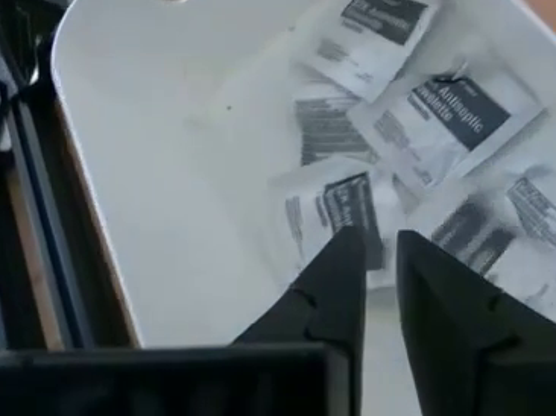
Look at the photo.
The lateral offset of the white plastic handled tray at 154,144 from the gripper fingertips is 8.1 centimetres left.
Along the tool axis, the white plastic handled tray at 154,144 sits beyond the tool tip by 8.3 centimetres.
